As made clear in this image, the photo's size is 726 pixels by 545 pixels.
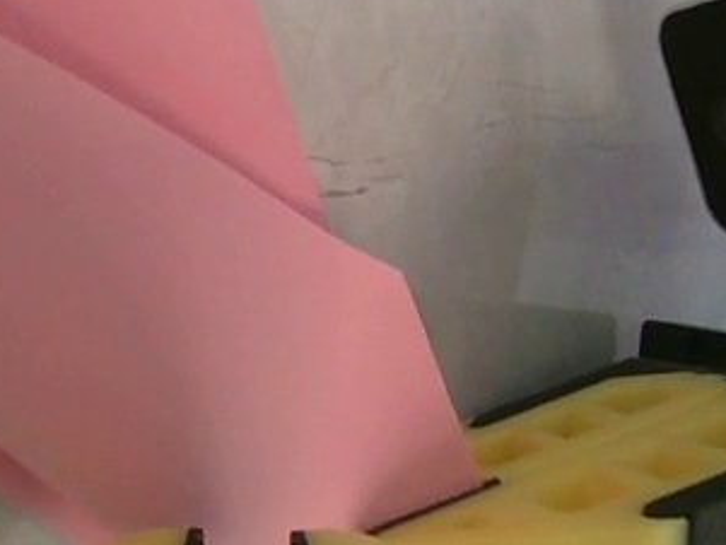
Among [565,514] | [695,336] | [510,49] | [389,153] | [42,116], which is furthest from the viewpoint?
[695,336]

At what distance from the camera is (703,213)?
22.3 centimetres

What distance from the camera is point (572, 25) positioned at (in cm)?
17.5

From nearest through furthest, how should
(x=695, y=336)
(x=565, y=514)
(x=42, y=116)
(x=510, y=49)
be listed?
(x=42, y=116)
(x=565, y=514)
(x=510, y=49)
(x=695, y=336)

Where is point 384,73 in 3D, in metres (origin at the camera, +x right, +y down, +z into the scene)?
(0.003, -0.029, 0.138)

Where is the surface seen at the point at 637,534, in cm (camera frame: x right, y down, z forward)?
(3.0, 2.9, 11.0)

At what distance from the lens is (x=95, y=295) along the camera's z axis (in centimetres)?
9.5

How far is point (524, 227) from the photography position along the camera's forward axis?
16.9cm

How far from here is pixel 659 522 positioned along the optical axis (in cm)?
11.2

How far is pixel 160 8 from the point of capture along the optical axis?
10.2cm

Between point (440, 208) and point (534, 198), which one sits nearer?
point (440, 208)

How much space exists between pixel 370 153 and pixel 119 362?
0.05 metres

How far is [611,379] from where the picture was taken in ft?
0.54

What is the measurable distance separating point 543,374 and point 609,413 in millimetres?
28

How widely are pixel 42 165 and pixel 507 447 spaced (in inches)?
3.42

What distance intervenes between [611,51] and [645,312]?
5.5 cm

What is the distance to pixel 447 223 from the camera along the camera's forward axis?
0.499 ft

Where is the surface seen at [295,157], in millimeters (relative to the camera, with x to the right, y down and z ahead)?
(-9, -15, 121)

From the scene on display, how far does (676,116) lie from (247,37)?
0.12 m

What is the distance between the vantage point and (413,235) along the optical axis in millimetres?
146

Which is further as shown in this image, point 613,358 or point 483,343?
point 613,358

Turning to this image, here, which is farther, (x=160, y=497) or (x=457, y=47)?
(x=457, y=47)
